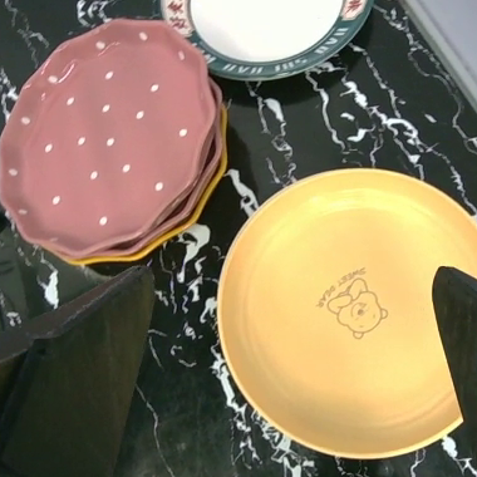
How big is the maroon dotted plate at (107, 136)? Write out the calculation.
Actual size: about 19.3 cm
Edges: (17, 226), (195, 48)
Apparent size = sqrt((195 - 17)^2 + (226 - 48)^2) = 252 px
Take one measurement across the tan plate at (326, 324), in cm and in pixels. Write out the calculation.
Actual size: about 19.9 cm
Edges: (307, 445), (401, 174)
Apparent size = sqrt((401 - 307)^2 + (445 - 174)^2) = 287 px
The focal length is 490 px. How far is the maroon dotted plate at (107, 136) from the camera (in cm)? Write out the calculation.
Depth = focal length * actual size / apparent size = 490 * 19.3 / 252 = 37.5 cm
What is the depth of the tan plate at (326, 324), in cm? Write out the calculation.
Depth = focal length * actual size / apparent size = 490 * 19.9 / 287 = 34.0 cm
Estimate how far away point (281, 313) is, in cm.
36.5
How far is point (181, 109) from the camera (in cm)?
37.4
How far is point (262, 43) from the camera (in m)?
0.447
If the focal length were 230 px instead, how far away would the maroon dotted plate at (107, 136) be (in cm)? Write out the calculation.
Depth = focal length * actual size / apparent size = 230 * 19.3 / 252 = 17.6 cm
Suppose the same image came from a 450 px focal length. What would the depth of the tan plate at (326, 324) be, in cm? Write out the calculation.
Depth = focal length * actual size / apparent size = 450 * 19.9 / 287 = 31.2 cm
